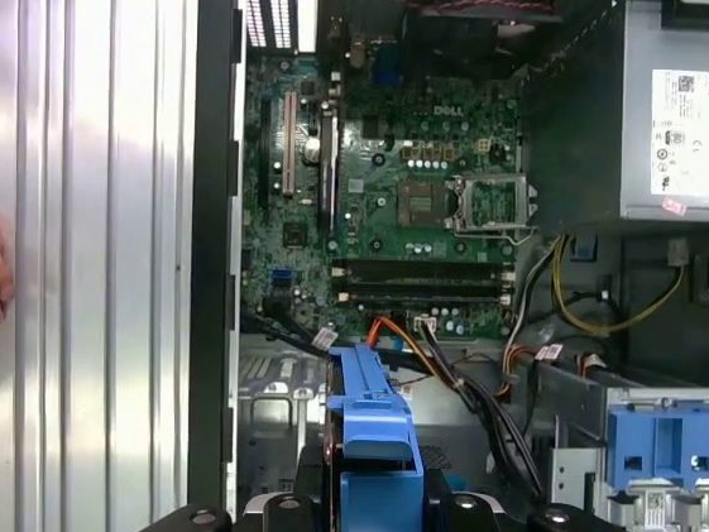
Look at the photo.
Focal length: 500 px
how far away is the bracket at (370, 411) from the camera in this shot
0.140 m
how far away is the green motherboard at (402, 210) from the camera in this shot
0.445 m
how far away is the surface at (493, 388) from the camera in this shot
0.462 m
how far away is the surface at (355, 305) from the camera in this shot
0.436 m
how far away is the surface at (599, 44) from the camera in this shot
0.345 m
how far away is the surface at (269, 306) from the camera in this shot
0.407 m
